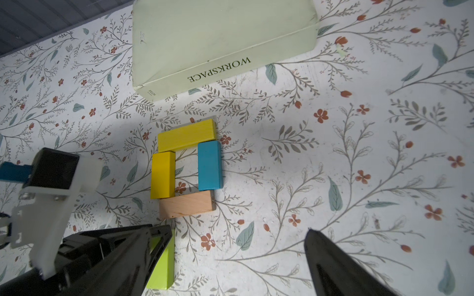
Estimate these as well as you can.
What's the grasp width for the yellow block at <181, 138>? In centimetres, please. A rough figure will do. 3 cm
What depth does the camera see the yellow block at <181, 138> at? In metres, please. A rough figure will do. 0.24 m
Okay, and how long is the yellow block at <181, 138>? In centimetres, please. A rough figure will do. 9 cm
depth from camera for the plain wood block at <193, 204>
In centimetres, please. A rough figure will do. 21 cm
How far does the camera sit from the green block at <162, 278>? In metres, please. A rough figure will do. 0.20 m
